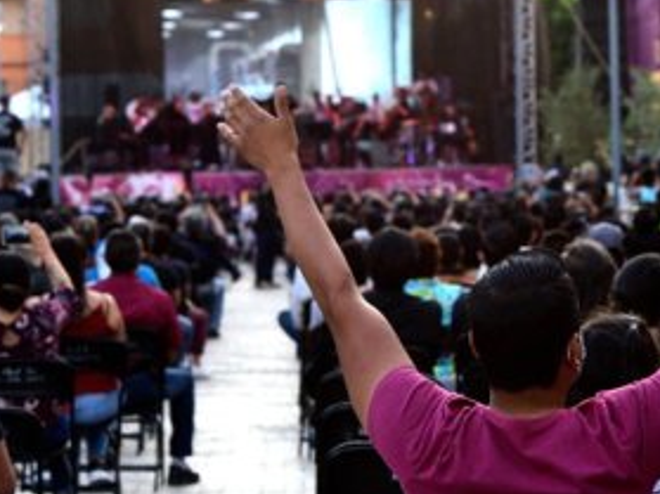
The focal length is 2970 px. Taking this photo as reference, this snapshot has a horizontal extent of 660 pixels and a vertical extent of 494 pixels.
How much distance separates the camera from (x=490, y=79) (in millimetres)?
50617

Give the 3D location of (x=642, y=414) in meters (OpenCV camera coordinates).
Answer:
(0.59, 0.32, 5.57)

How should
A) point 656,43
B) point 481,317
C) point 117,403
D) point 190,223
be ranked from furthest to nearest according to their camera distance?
1. point 656,43
2. point 190,223
3. point 117,403
4. point 481,317

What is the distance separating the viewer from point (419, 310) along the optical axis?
14.5 metres

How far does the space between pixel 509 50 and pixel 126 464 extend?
32.3 meters

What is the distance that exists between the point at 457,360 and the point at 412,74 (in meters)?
38.8

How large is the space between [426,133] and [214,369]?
72.6 feet

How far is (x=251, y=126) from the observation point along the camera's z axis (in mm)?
5968

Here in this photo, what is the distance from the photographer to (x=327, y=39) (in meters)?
51.6

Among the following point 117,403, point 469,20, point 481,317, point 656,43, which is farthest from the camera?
point 656,43

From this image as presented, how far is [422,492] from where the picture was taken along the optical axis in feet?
18.6

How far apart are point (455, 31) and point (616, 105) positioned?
344 cm

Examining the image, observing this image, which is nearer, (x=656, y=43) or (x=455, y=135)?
(x=455, y=135)

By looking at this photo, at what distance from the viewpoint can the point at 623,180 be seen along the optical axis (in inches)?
1857

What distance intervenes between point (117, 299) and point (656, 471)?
1180 centimetres

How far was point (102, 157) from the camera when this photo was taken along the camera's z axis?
50.6 m

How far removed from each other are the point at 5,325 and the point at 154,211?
19.1m

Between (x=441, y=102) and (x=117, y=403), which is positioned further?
(x=441, y=102)

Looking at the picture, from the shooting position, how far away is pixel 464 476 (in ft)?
18.3

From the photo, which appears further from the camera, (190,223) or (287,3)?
(287,3)

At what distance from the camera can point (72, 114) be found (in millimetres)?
51044

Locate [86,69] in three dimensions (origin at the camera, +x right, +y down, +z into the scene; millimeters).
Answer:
(-4145, -3022, 50867)

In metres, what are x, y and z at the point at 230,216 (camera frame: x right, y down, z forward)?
(-1.72, -0.53, 51.57)
